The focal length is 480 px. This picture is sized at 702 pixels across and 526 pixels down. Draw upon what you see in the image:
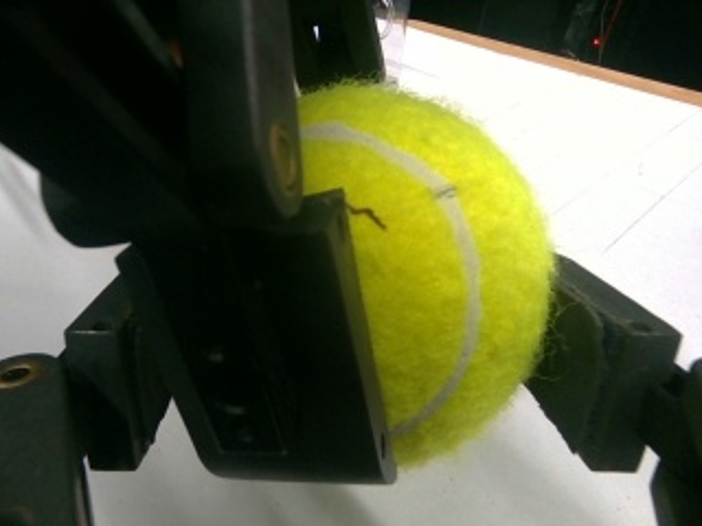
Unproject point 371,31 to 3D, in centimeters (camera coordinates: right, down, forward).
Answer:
(0.4, -4.8, 10.0)

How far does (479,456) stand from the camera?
0.483 feet

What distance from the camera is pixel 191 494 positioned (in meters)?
0.131

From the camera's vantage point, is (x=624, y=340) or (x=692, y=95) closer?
(x=624, y=340)

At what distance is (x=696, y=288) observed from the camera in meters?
0.214

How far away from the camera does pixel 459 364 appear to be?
0.186ft

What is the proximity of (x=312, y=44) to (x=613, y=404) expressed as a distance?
87 mm

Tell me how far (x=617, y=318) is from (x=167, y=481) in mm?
123

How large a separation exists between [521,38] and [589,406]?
1.621 metres

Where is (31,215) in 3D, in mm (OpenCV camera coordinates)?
(-160, -24, 224)

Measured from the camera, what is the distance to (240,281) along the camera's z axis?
4.5 centimetres

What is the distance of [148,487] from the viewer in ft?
0.431

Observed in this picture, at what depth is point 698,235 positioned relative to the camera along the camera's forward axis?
0.244 m

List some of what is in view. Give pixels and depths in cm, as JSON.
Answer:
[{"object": "ball", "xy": [437, 272], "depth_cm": 5.4}]

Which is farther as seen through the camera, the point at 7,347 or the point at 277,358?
the point at 7,347

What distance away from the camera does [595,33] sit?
1656 mm

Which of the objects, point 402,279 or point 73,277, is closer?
point 402,279
